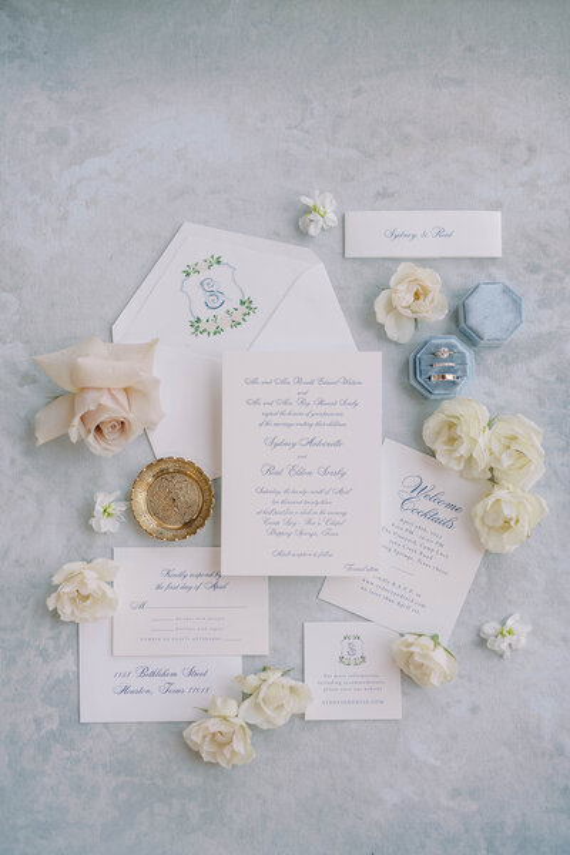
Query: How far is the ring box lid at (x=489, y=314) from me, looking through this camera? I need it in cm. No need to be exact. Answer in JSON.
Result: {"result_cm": 75}
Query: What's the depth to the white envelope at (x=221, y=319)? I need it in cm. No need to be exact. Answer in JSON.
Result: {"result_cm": 76}
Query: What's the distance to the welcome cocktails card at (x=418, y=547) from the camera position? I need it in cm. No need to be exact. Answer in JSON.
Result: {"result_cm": 76}
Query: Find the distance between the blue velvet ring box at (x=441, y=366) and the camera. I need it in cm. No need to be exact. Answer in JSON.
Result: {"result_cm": 74}
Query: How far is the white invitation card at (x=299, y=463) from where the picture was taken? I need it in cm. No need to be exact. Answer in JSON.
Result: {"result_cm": 75}
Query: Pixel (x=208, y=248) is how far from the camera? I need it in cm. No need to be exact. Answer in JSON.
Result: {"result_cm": 76}
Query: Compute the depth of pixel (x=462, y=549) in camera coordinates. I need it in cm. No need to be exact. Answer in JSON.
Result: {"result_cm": 76}
